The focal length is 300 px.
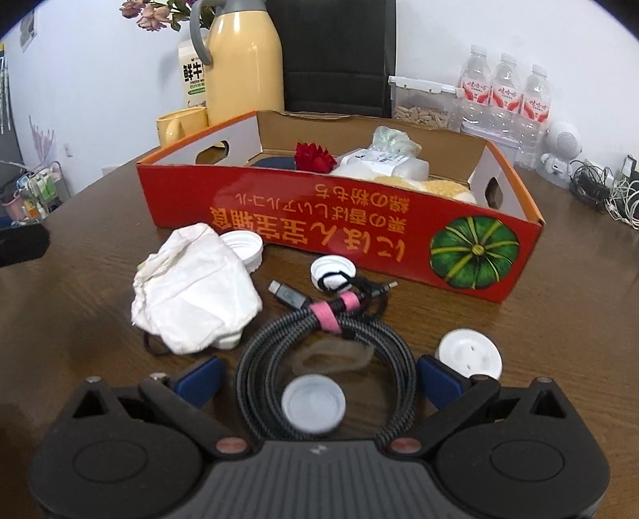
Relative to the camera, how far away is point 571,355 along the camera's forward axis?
0.154 meters

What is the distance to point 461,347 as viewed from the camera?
0.155 metres

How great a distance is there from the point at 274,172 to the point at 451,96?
1.269ft

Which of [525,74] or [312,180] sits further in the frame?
[525,74]

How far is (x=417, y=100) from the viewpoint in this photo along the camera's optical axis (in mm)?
404

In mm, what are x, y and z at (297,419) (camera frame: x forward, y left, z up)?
(126, 10, -60)

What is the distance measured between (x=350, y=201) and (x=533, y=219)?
0.121m

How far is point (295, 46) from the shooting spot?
42.8 cm

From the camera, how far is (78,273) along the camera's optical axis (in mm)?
219

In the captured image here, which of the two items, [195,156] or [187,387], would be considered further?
[195,156]

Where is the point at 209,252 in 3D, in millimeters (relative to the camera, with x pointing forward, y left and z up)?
(194, 76, 24)

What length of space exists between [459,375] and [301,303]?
104mm

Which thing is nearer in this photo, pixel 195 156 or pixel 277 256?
pixel 277 256

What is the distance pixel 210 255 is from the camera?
19.2cm

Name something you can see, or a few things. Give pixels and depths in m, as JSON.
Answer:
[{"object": "crumpled white cloth", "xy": [192, 296], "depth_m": 0.166}, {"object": "tall yellow thermos jug", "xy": [244, 64], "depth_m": 0.360}]

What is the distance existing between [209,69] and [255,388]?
49.0cm

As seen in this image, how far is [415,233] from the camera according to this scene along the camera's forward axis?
0.179m

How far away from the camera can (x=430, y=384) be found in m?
0.116
